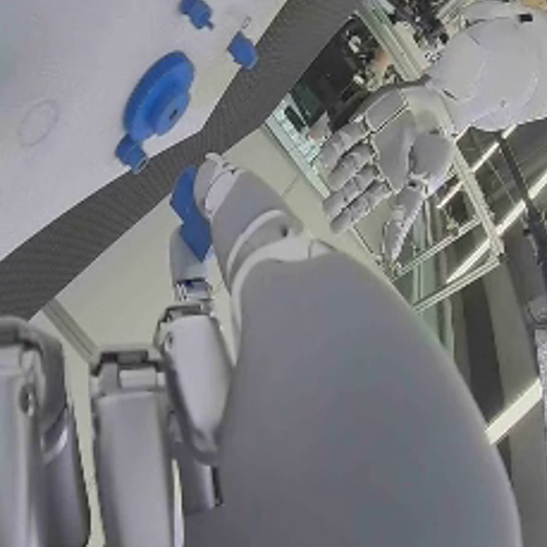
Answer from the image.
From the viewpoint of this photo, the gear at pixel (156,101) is 210 millimeters away.
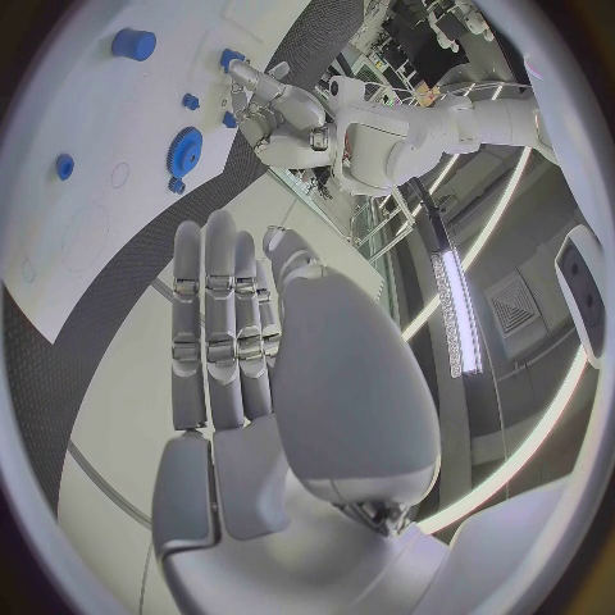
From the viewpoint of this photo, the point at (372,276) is 1356 millimeters away.
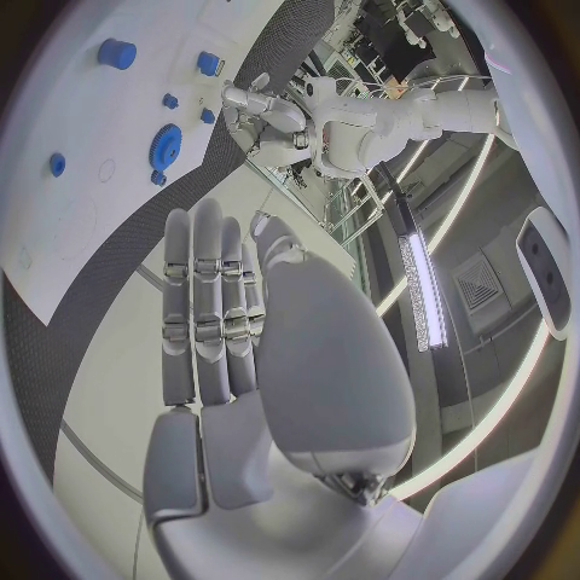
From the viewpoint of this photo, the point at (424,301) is 471 millimeters away.
